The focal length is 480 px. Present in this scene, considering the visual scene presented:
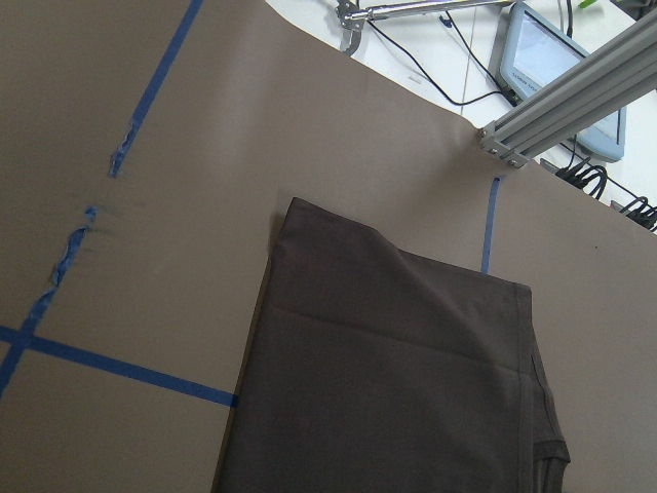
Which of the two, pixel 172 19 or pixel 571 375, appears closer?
pixel 172 19

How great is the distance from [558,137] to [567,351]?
255mm

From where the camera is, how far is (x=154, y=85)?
439mm

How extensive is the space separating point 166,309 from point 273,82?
0.26 meters

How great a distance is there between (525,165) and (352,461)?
0.44m

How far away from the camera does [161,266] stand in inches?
15.61

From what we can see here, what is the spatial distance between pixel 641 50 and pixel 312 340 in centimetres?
39.9

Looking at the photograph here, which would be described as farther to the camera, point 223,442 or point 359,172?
point 359,172

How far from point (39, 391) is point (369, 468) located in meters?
0.27

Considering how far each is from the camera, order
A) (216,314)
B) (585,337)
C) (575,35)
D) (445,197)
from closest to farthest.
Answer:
1. (216,314)
2. (445,197)
3. (585,337)
4. (575,35)

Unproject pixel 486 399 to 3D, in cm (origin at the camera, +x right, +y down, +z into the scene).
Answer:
(16.4, 15.7, 50.0)

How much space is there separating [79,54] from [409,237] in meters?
0.36

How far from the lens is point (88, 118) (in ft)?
1.33

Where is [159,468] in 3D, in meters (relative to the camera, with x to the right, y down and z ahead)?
(-0.126, 0.163, 0.354)

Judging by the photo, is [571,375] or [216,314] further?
[571,375]

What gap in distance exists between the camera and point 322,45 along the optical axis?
54.3 centimetres

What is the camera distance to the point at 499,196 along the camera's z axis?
23.60 inches

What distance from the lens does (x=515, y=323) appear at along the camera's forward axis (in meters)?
0.55

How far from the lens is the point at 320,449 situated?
40.8 centimetres

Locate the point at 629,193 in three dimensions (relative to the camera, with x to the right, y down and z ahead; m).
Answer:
(0.566, -0.105, 0.895)

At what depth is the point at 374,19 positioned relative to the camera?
28.18 inches

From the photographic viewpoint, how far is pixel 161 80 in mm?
444

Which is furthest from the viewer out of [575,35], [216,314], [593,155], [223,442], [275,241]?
[575,35]
